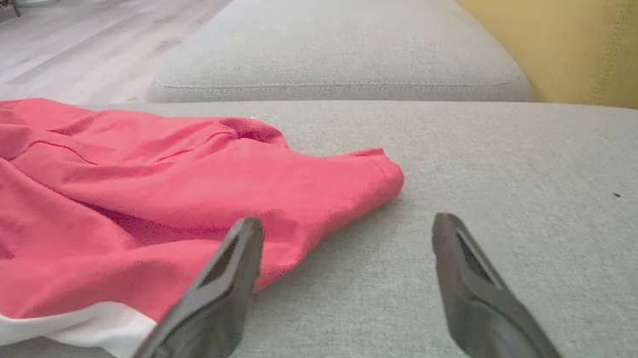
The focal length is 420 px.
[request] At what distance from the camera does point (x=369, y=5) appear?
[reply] It's roughly 78.9 cm from the lens.
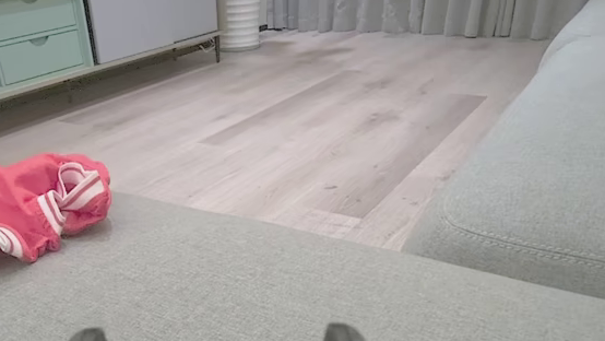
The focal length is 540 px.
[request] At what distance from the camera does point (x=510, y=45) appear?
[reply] It's roughly 337.3 cm from the lens.
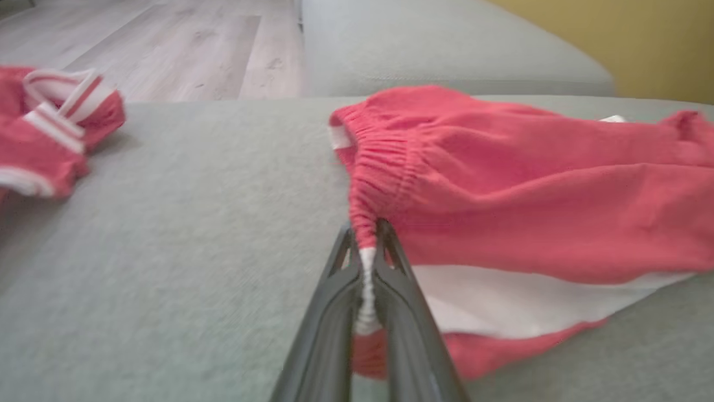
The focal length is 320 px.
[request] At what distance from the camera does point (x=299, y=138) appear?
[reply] It's roughly 25.1 cm from the lens.
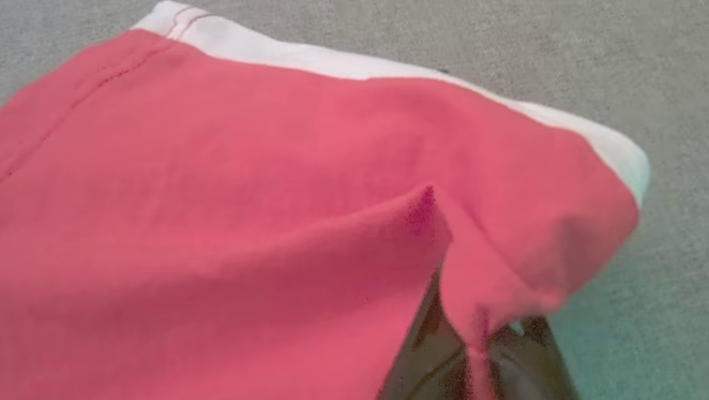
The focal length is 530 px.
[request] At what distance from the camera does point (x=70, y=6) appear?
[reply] It's roughly 24.6 cm from the lens.
